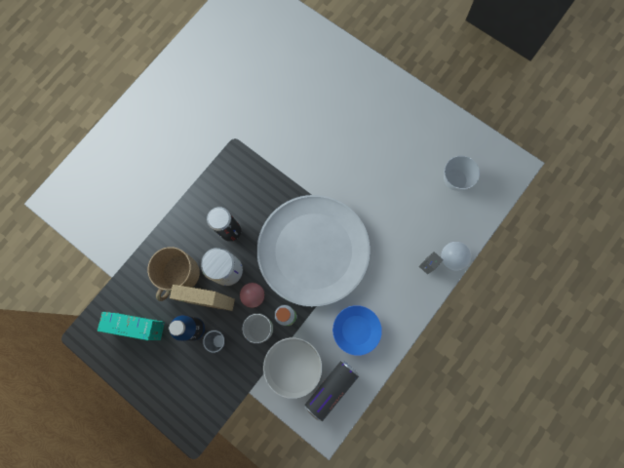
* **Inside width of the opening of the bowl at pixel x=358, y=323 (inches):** 4.3
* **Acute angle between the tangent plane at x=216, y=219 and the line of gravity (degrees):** 90
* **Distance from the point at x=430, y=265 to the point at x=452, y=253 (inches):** 2.6
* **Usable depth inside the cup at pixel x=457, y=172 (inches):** 2.3
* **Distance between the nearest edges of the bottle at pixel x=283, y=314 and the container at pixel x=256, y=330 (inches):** 0.6
